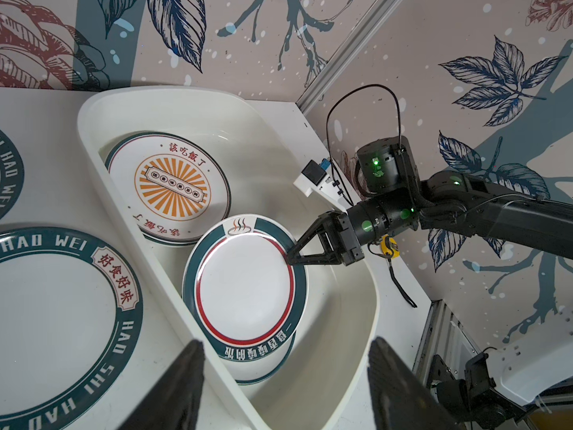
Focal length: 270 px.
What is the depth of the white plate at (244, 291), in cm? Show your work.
Physical span ≈ 18.6 cm
Opposite edges: (185, 267), (304, 309)
Span in pixels = √((304 − 185)² + (309 − 267)²) = 126 px
Depth = focal length × physical span ÷ span in pixels = 270 × 18.6 ÷ 126 = 39.9 cm
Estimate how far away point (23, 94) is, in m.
0.360
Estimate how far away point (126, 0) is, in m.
0.379
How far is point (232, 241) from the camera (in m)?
0.380
